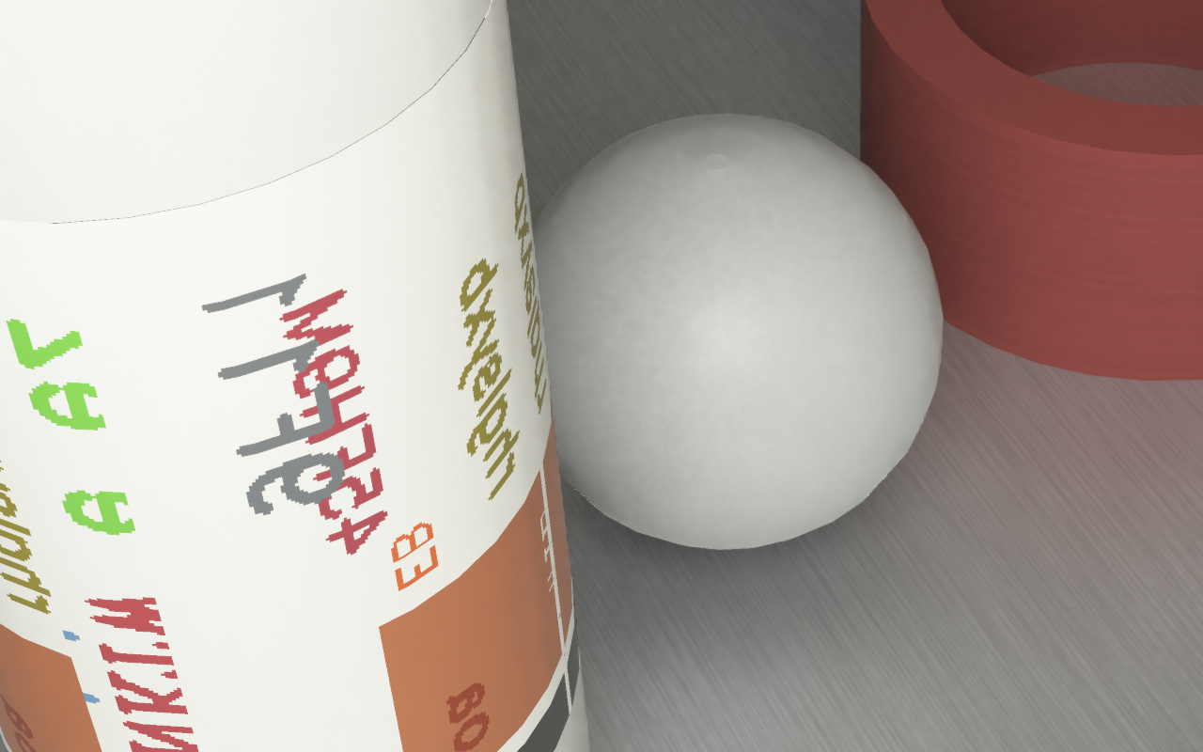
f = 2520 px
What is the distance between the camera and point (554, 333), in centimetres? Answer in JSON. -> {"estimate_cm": 36.6}
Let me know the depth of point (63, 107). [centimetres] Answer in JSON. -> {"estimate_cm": 22.3}
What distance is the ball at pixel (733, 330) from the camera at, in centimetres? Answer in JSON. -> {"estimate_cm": 35.4}
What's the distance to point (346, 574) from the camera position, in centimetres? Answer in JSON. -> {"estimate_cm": 27.1}
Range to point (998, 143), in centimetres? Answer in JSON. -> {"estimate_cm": 40.0}
